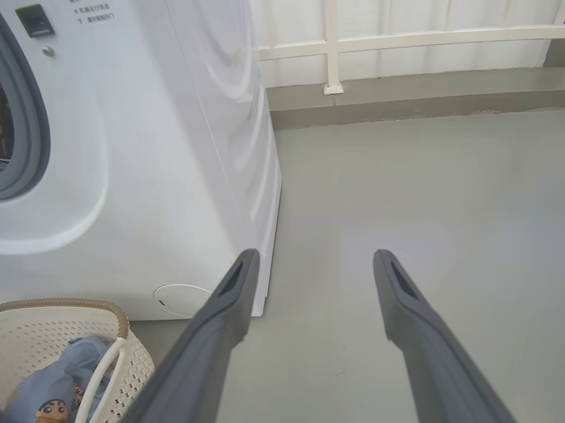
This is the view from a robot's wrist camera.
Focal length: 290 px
Looking through the camera, the spot at pixel (234, 144) is about 380 mm away.
The distance between the lens and the spot at pixel (186, 206) is 319 mm.
The distance from the camera to the spot at pixel (562, 393) is 339 mm.
The z-distance from the camera to the spot at pixel (77, 119) is 276 mm.
The distance from the camera to the spot at pixel (28, 54) is 241 mm.
Between the spot at pixel (319, 184) and the spot at pixel (86, 207), the nearer to the camera turns out to be the spot at pixel (86, 207).
